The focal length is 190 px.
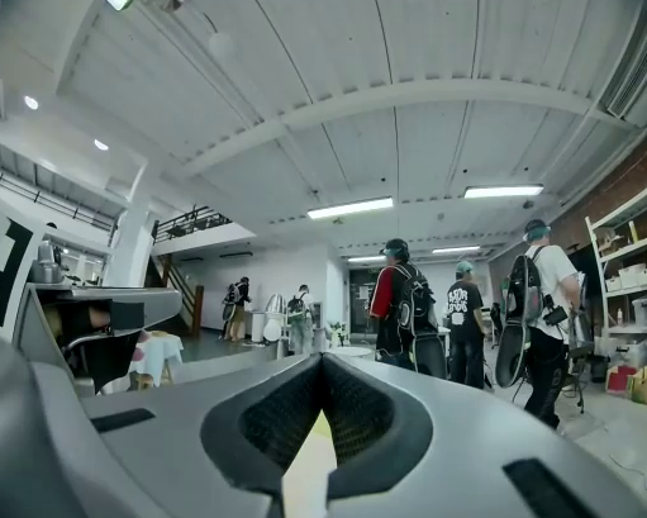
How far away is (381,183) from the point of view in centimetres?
263.1

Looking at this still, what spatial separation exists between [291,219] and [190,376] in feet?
10.532

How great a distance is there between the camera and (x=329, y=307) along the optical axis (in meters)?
4.641

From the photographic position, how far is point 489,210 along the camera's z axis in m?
3.029

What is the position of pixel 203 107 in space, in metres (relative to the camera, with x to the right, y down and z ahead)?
(-1.202, -1.520, 1.422)

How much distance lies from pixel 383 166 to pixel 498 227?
367.8cm

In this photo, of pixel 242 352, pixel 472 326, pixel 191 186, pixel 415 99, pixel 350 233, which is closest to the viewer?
pixel 415 99

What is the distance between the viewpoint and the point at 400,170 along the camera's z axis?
233.7 cm

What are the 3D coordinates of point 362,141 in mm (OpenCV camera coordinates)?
(440, -1333, 1936)

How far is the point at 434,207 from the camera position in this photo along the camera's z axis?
123.19 inches

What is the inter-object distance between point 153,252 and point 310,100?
6.799 m

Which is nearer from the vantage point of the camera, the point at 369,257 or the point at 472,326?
the point at 472,326

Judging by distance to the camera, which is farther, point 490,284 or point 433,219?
point 490,284

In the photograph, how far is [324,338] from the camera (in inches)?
161.85

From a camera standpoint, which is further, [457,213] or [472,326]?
[457,213]

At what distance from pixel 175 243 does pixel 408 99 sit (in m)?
6.426

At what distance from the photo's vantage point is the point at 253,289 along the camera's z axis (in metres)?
4.983

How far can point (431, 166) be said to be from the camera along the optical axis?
2.199m

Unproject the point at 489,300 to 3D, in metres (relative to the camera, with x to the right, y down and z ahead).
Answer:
(5.148, 1.287, 4.727)

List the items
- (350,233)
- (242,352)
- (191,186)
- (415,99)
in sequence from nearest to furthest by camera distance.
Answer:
(415,99)
(191,186)
(242,352)
(350,233)

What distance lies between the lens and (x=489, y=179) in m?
2.215

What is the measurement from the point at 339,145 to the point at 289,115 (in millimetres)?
677

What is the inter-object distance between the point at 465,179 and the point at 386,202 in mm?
1331
